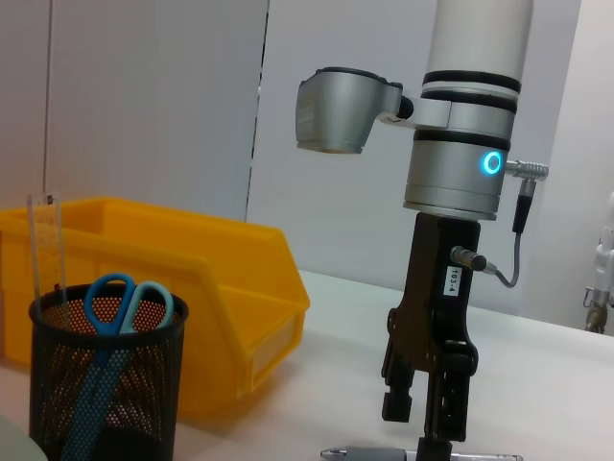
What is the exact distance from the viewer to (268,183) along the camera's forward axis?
33.63 inches

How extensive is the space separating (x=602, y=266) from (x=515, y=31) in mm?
2088

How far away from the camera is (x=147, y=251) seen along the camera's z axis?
1.295 ft

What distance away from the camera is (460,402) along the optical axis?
0.34 metres

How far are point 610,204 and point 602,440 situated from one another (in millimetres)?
1840

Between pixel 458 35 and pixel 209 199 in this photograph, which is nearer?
pixel 458 35

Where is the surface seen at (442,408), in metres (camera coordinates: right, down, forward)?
(0.081, 0.100, 0.335)

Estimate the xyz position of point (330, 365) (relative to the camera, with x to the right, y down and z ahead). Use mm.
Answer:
(28, 123, 542)

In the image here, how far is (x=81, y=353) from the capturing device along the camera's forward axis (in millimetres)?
289

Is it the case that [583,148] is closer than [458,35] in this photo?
No

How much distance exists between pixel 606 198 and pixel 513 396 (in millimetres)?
1972

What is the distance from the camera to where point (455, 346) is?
34.0 cm

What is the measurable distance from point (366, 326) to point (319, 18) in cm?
41.9

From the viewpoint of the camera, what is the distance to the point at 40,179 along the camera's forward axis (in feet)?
1.58

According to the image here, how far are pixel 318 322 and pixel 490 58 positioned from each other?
0.39 meters

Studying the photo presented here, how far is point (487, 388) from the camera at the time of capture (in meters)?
0.54

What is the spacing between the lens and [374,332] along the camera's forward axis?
2.109 feet

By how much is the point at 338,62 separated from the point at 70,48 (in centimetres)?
40.3

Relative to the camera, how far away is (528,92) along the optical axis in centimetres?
74.0

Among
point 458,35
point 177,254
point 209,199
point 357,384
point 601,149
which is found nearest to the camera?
point 458,35

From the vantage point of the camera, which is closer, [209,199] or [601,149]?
[209,199]

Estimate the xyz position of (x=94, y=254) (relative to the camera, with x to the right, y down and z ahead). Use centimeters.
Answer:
(-14.4, 1.5, 41.1)

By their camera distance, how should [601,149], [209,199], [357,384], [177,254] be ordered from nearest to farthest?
[177,254], [357,384], [209,199], [601,149]
